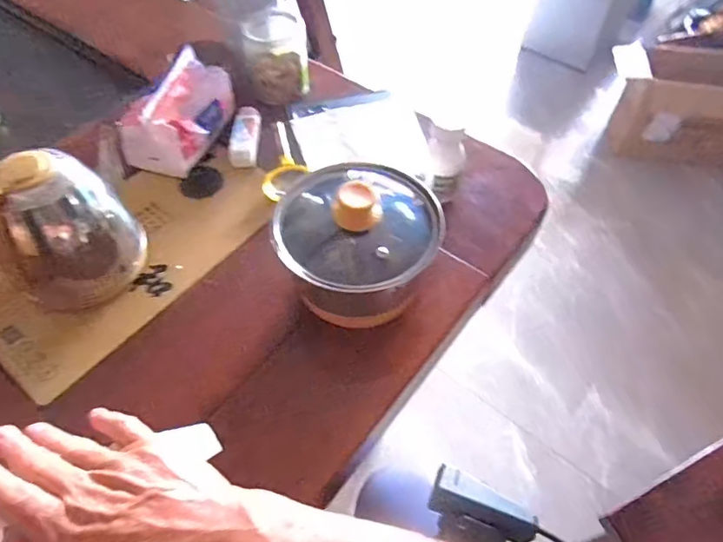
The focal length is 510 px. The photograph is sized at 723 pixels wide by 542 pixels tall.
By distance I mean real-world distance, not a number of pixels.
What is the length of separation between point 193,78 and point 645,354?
1.236m

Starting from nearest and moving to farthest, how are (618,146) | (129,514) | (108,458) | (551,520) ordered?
(129,514) → (108,458) → (551,520) → (618,146)

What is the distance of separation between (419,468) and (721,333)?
92.6cm

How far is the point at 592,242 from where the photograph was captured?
1.469m

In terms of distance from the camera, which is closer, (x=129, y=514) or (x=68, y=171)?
(x=129, y=514)

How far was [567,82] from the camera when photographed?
6.333ft

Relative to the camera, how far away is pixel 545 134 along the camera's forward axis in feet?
6.898

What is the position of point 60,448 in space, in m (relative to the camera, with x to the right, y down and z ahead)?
(-0.207, 0.122, 0.351)

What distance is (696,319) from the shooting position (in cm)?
141.2

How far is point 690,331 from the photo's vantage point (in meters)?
1.407

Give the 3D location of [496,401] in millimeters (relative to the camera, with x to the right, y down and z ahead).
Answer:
(320, 310, 1209)

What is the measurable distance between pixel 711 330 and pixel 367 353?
129.7cm

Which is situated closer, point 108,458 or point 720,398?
point 108,458

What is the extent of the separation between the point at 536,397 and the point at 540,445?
0.116 meters

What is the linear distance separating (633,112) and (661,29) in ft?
3.294

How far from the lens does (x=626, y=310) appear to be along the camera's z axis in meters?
1.354

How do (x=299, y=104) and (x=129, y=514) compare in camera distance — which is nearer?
(x=129, y=514)

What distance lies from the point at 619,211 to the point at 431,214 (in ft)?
4.553

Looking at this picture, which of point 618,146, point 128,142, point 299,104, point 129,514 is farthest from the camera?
point 618,146

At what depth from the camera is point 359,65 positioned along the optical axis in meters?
2.247

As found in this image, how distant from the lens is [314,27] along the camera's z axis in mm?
1280

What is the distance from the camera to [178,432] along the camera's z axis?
1.228 ft

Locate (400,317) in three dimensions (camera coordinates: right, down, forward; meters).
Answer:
(0.040, 0.049, 0.533)
